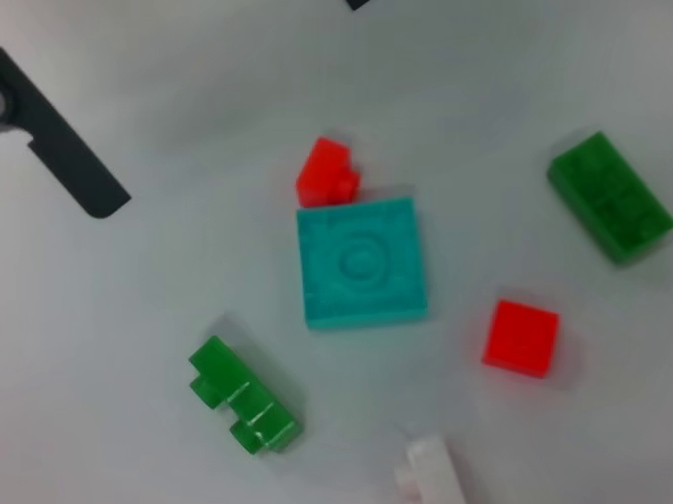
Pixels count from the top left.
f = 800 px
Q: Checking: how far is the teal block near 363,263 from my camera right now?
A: The depth is 8.3in.
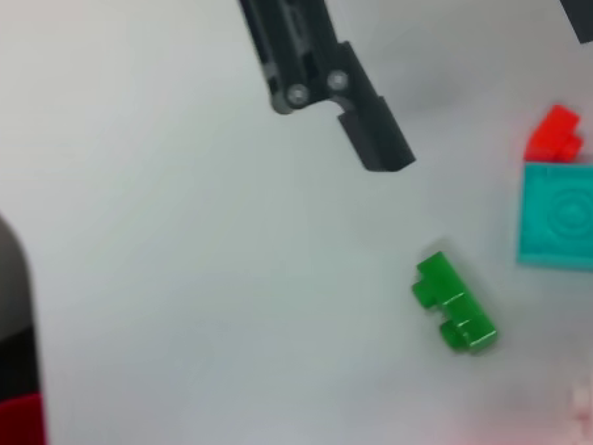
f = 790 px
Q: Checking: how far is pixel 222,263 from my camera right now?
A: The depth is 10.7in.
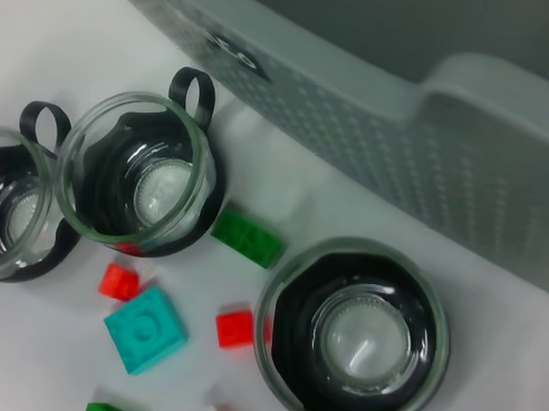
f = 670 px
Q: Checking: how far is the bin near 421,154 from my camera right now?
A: The depth is 7.8in.
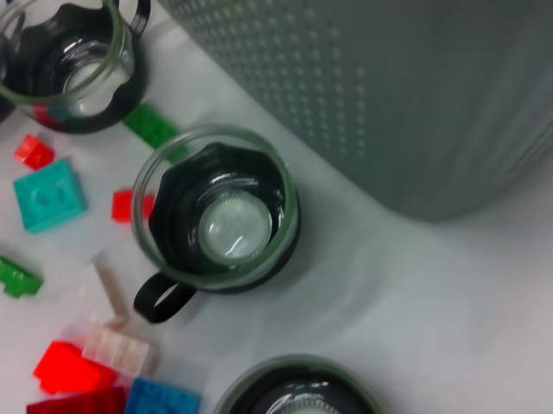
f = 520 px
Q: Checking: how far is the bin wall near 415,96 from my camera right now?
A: The depth is 5.9in.
